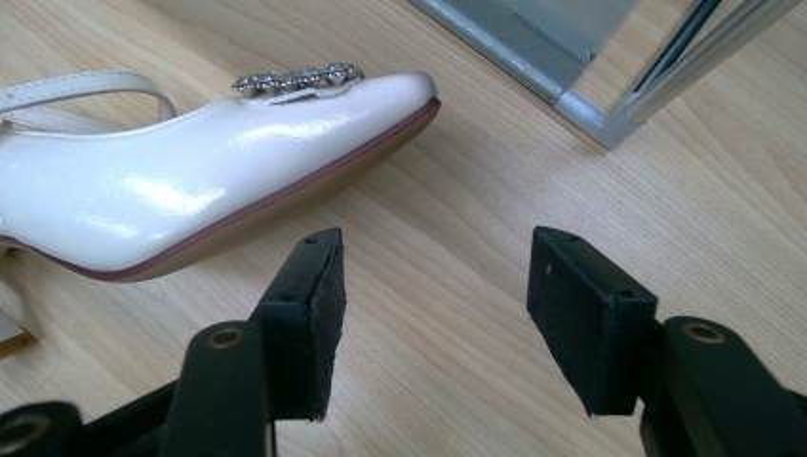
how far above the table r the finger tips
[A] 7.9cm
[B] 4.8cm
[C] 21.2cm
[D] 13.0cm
A

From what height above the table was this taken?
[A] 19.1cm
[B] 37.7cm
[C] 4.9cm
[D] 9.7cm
A

